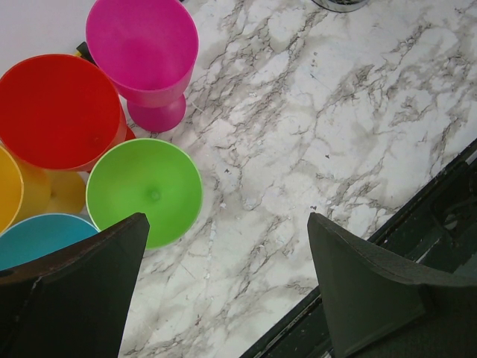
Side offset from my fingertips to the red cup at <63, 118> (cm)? Left: 15.0 cm.
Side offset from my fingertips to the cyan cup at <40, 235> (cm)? Left: 15.3 cm.
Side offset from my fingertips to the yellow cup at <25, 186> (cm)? Left: 14.4 cm.
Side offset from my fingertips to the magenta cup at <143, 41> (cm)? Left: 8.6 cm.
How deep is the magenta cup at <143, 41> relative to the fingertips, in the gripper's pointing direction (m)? 0.199 m.
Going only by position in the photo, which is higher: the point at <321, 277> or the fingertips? The fingertips.
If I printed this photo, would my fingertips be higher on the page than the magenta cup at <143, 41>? No.
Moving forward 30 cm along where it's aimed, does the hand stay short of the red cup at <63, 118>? No.
